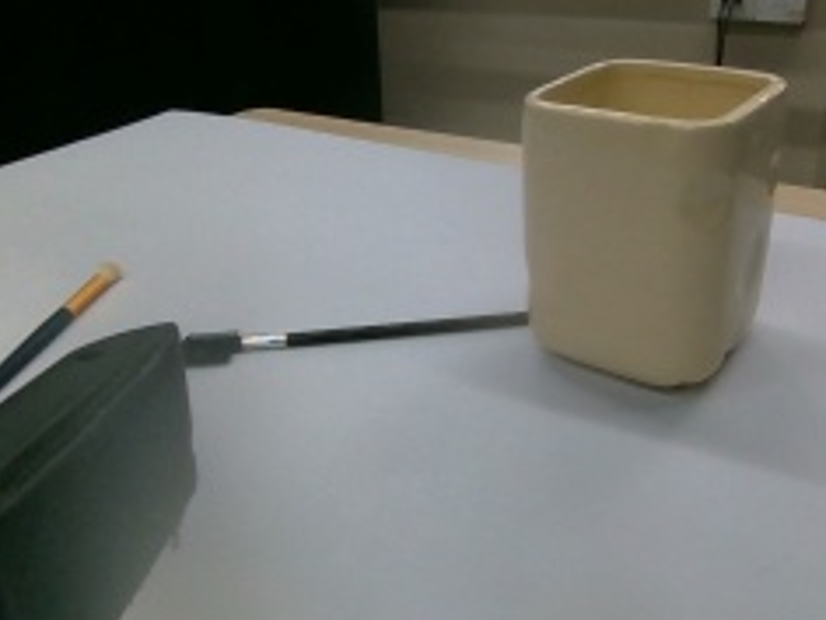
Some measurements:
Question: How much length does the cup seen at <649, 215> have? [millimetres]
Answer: Lengthwise, the cup seen at <649, 215> comes in at around 136 millimetres.

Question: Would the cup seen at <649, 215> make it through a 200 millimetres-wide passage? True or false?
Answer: True.

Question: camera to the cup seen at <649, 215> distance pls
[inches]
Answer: The cup seen at <649, 215> sits 10.3 inches from the camera.

